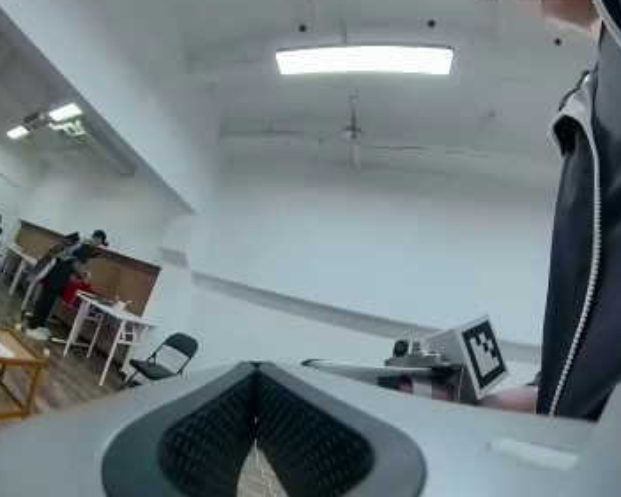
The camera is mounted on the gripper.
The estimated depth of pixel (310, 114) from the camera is 2.70 m.
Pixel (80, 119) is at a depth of 2.62 m.
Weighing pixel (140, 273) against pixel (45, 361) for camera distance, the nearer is pixel (45, 361).
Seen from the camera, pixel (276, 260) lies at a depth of 2.74 m.
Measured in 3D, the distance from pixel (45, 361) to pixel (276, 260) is 2.22 m.
